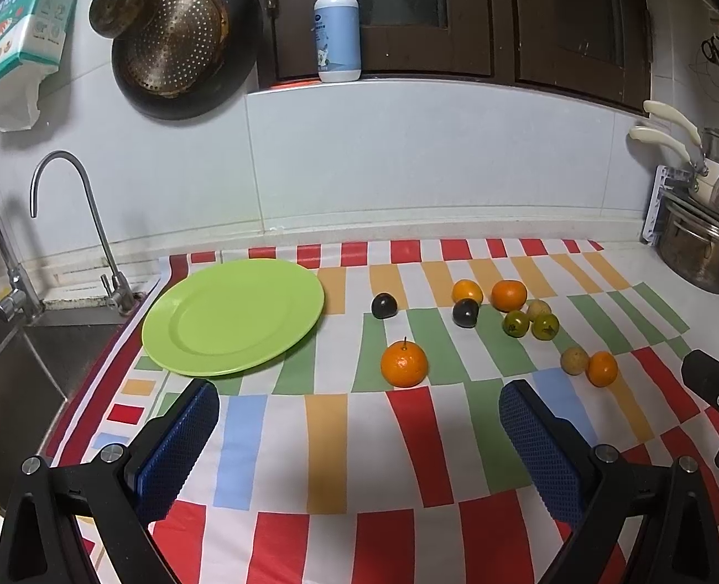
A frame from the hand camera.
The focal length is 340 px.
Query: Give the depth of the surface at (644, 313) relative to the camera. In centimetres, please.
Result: Approximately 33.4 centimetres.
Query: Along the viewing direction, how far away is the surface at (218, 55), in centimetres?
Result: Approximately 30.7 centimetres.
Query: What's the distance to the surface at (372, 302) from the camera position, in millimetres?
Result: Approximately 368 millimetres.
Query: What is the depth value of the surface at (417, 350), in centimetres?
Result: Approximately 28.1 centimetres.
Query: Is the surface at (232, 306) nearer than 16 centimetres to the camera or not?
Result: No.
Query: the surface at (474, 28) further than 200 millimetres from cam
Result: Yes.
